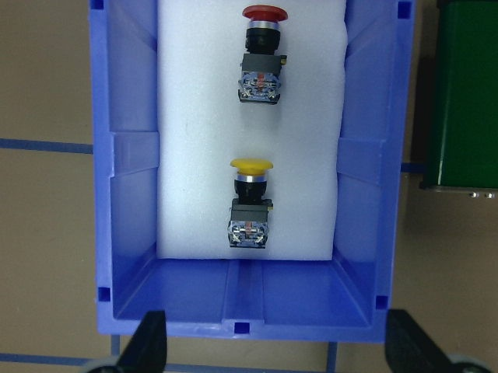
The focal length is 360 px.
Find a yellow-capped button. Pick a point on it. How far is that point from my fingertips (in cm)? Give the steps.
Where the fingertips would meet: pixel (279, 317), depth ~ 16.0 cm
Yellow-capped button: pixel (250, 166), depth ~ 31.1 cm
Ahead = object depth - fingertip depth = 31.1 - 16.0 = 15.1 cm
Right of the fingertips ~ -1.3 cm
Down from the fingertips ~ -7.6 cm
Straight-line distance = sqrt(ahead**2 + right**2 + down**2) = sqrt(15.1**2 + (-1.3)**2 + (-7.6)**2) = 17.0 cm
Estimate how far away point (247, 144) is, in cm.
34.0
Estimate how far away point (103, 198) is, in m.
0.24
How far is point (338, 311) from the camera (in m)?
0.27
